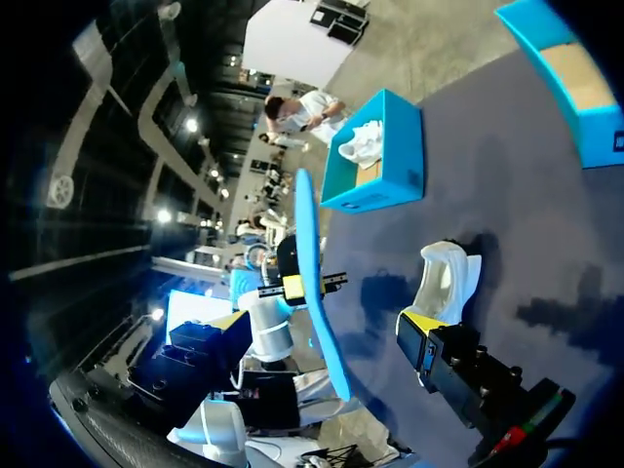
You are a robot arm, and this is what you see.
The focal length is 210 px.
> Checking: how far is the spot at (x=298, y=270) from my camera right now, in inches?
Its depth is about 12.5 in.
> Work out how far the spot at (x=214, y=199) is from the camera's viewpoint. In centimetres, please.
About 659.1 cm.
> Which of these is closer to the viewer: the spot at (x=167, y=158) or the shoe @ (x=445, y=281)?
The shoe @ (x=445, y=281) sits closer.
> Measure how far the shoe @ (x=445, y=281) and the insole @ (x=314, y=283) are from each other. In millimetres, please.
About 300 mm apart.
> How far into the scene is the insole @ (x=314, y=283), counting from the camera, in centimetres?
It's 17.1 cm away.
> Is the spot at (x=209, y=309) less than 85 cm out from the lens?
nope
